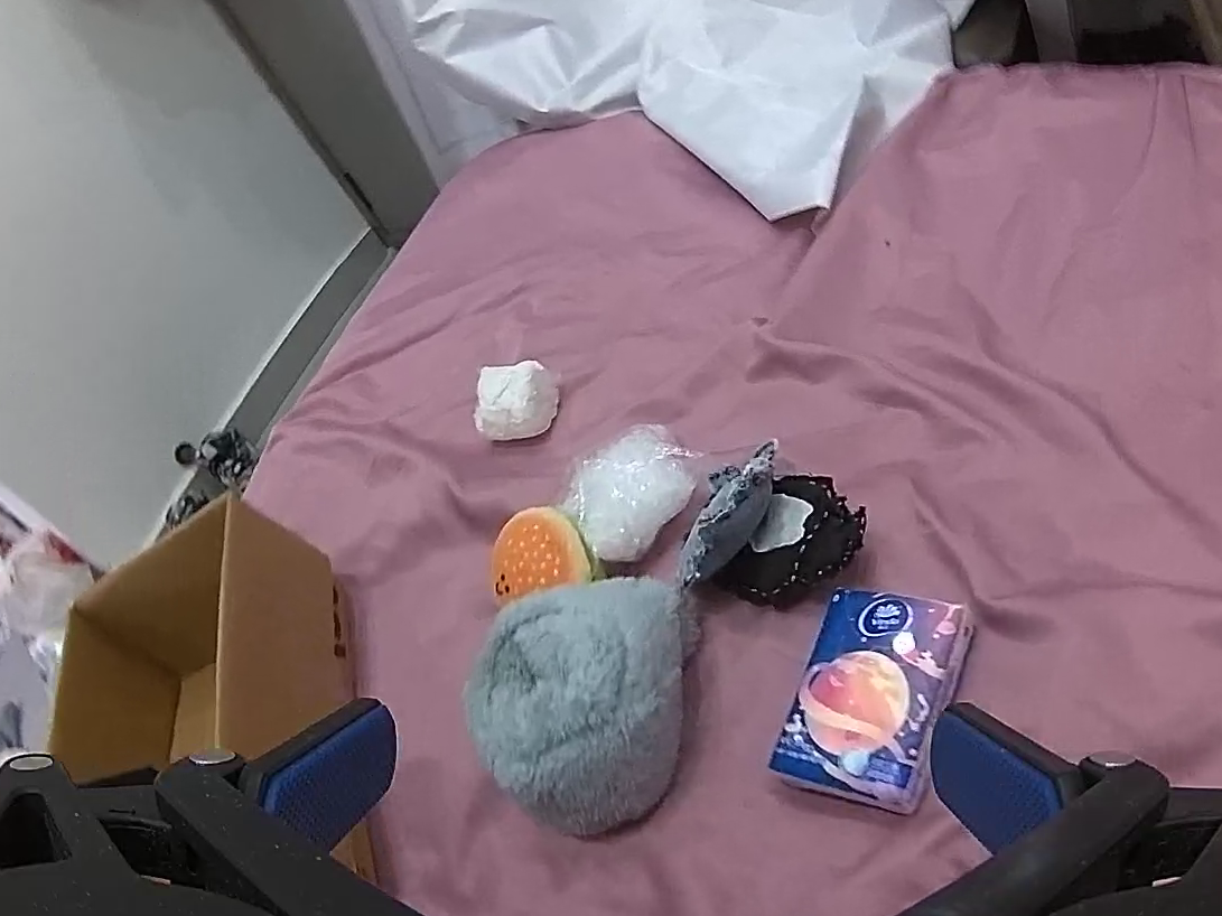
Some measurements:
**Planning a pinch grasp on the white wad @ (514, 403): how wide is it (inches)?**
2in

**Looking at this photo, what's the depth of the small blue printed tissue pack (inches)?**
10in

**Where in the image do you see a fluffy grey rolled towel, and how far from the camera (in inches)?**
(577, 711), 10in

**Locate the mauve bedsheet and estimate the distance from the camera (inches).**
(1139, 439), 12in

